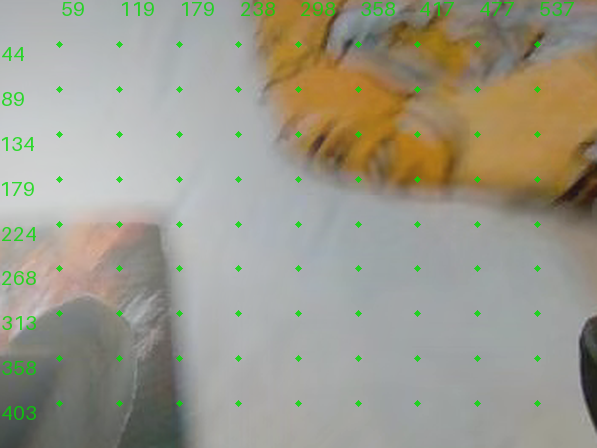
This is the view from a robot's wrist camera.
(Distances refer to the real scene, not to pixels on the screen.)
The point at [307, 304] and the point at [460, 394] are 8.1cm apart.
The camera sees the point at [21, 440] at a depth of 6.3cm.
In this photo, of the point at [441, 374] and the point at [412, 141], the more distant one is the point at [412, 141].
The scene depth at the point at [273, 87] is 50.9cm.
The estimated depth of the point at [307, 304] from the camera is 31.9cm.
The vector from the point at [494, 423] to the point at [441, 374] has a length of 3.0cm.
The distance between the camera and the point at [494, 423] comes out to 27.0cm.
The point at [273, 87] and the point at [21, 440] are 46.1cm apart.
